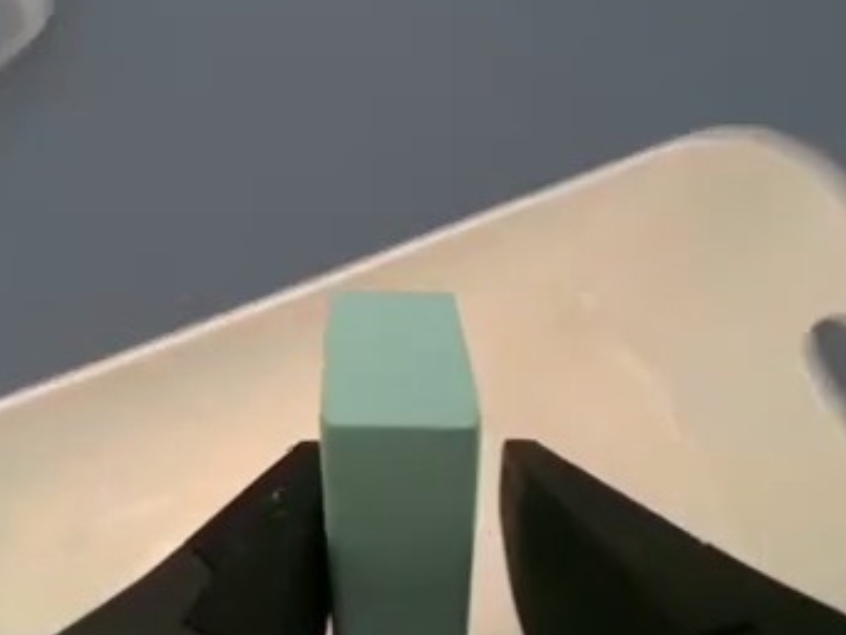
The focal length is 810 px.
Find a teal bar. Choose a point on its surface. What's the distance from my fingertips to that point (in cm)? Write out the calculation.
Where the fingertips would meet: pixel (413, 490), depth ≈ 11.0 cm
Teal bar: pixel (393, 492), depth ≈ 7.7 cm
Ahead = object depth − fingertip depth = 7.7 − 11.0 = -3.3 cm
Right of the fingertips ≈ -0.5 cm
Down from the fingertips ≈ -0.5 cm
Straight-line distance = √(ahead² + right² + down²) = √((-3.3)² + (-0.5)² + (-0.5)²) = 3.4 cm
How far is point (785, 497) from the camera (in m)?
0.19
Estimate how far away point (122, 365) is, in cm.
13.3
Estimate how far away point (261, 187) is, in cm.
23.5
